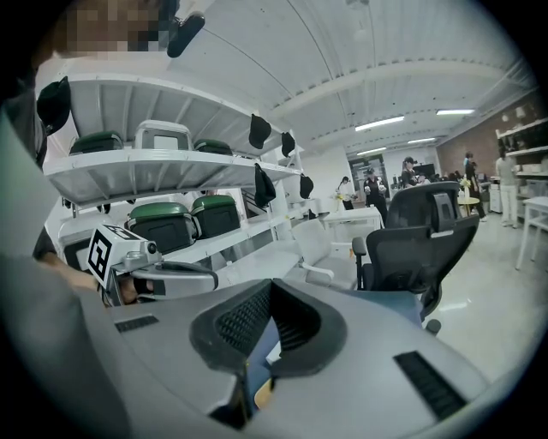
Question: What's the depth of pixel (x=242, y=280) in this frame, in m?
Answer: 0.89

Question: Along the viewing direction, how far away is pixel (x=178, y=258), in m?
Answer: 0.41

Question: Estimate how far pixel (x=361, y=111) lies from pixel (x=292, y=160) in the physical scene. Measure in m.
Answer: 2.62

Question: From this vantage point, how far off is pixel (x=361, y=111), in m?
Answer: 2.20

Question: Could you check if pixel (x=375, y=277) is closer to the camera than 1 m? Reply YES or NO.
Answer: YES

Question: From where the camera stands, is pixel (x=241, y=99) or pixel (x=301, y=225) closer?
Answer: pixel (x=301, y=225)

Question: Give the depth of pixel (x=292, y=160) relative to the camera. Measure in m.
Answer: 1.51

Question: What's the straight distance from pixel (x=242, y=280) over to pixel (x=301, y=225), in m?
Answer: 0.73

